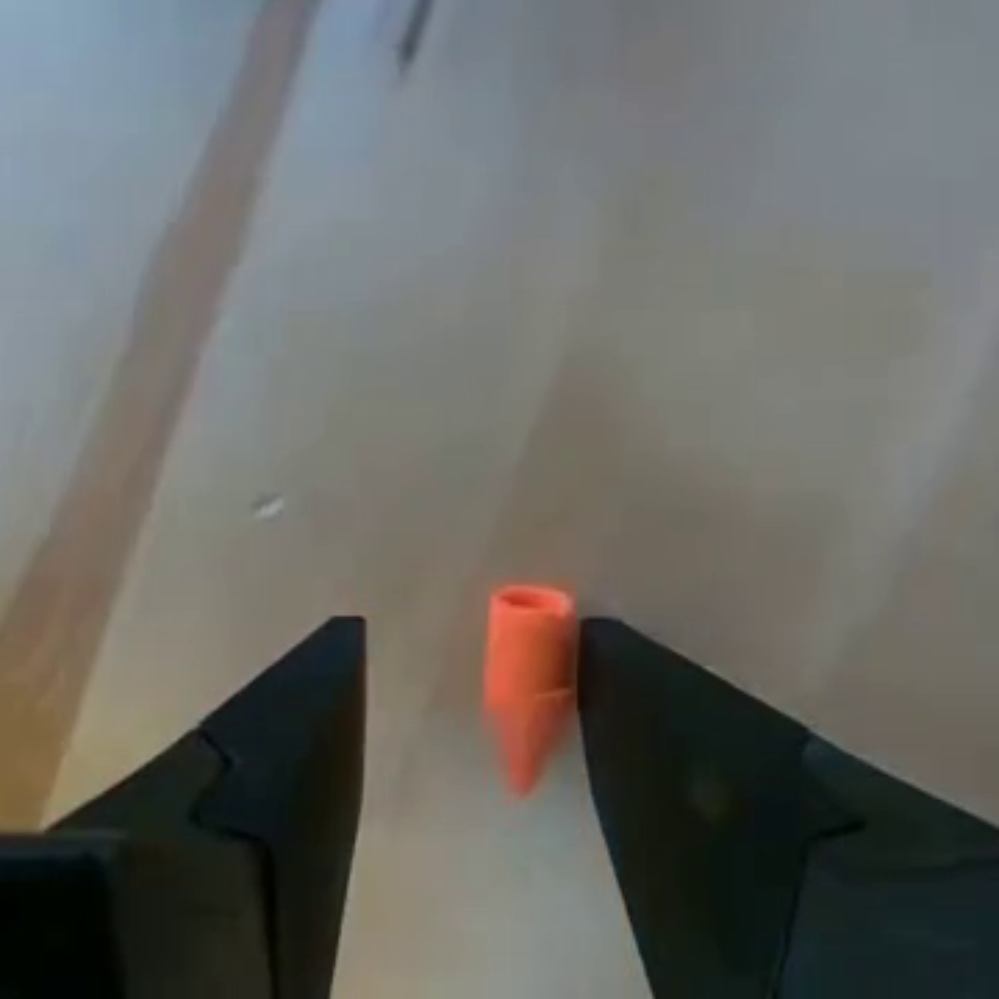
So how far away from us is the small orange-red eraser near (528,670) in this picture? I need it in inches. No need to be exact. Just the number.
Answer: 5
